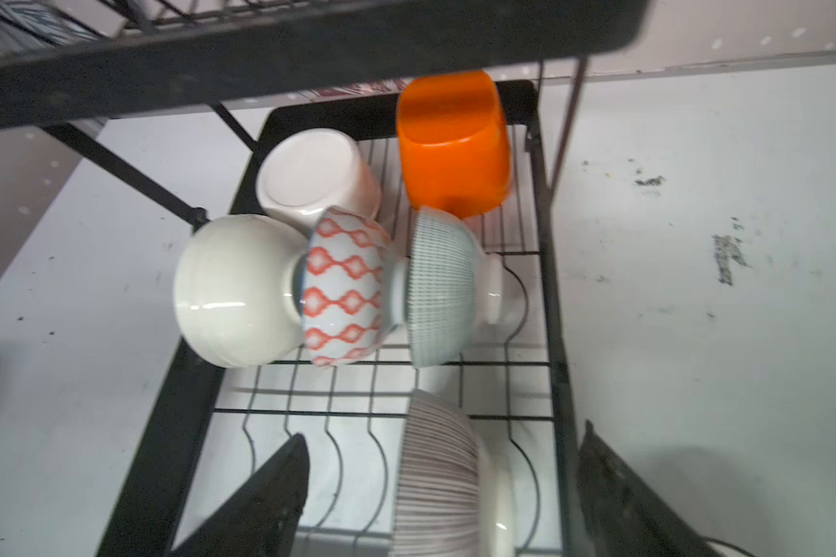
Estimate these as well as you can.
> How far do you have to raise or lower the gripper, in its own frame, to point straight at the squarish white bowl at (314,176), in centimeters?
The TCP, moving up or down in the gripper's own frame to center on the squarish white bowl at (314,176), needs to go 2.3 centimeters up.
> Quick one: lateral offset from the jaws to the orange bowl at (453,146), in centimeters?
Lining my fingers up with the orange bowl at (453,146) takes a sideways move of 1.1 centimeters to the right.
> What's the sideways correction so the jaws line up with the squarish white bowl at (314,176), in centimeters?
Taken left-right from the claw, the squarish white bowl at (314,176) is located 11.3 centimeters to the left.
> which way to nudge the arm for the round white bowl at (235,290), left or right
To grasp the round white bowl at (235,290), the jaws have to slide left.
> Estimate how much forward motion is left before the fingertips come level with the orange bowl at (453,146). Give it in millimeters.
To be level with the orange bowl at (453,146), the gripper must still advance 199 millimeters.
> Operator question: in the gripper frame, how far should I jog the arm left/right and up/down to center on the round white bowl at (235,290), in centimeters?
In the gripper's frame, pointing the fingers straight at the round white bowl at (235,290) calls for a shift of 13.6 centimeters to the left and 2.3 centimeters down.
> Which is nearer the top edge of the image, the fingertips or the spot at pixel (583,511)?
The fingertips are closer to the top edge than the spot at pixel (583,511).
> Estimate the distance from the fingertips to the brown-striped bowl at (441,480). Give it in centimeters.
The distance from the fingertips to the brown-striped bowl at (441,480) is 7.3 centimeters.
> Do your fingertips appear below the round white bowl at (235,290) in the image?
Yes.
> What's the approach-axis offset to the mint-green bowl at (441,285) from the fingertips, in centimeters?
Moving straight along its axis, the tool tip reaches the level of the mint-green bowl at (441,285) after 10.5 centimeters.
